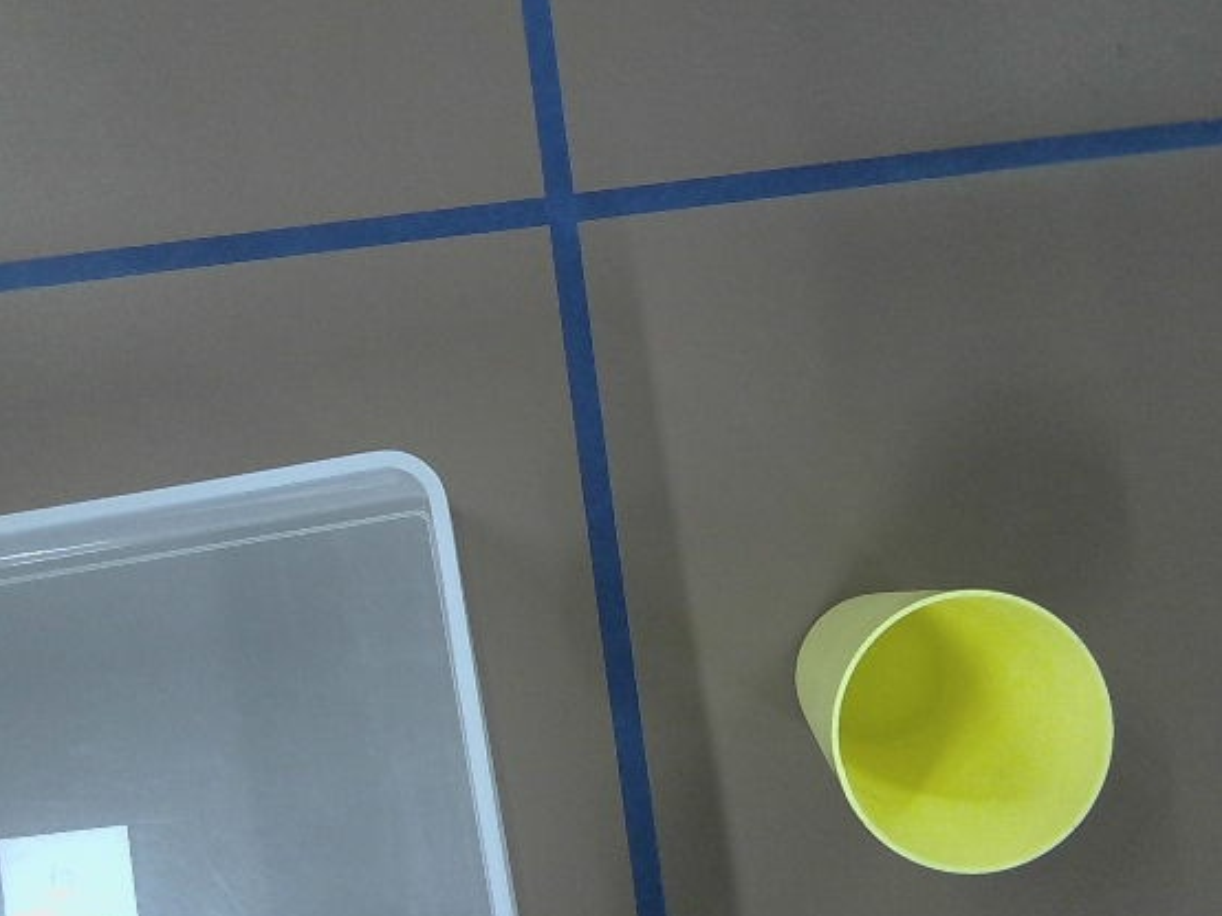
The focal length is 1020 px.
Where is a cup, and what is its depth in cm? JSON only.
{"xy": [965, 729], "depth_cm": 33.2}
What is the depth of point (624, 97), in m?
0.37
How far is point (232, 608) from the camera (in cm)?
36.3
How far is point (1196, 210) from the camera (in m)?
0.37
